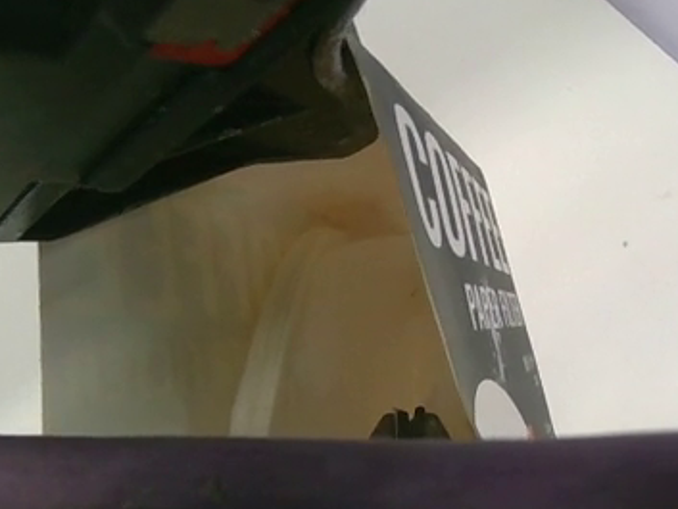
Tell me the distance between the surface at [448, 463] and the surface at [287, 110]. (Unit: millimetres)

79 millimetres

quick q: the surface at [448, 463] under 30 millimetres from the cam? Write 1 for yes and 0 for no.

0

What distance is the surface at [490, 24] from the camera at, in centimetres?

60.7 centimetres

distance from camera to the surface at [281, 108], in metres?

0.126 metres

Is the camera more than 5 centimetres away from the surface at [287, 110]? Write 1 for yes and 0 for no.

1

